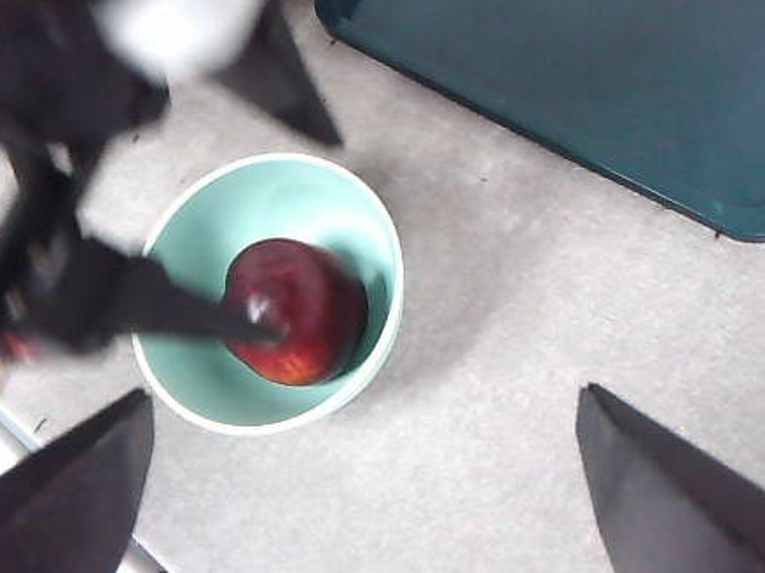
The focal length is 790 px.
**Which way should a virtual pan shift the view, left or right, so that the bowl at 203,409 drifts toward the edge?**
Right.

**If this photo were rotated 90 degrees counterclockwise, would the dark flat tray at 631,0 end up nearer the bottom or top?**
Top.

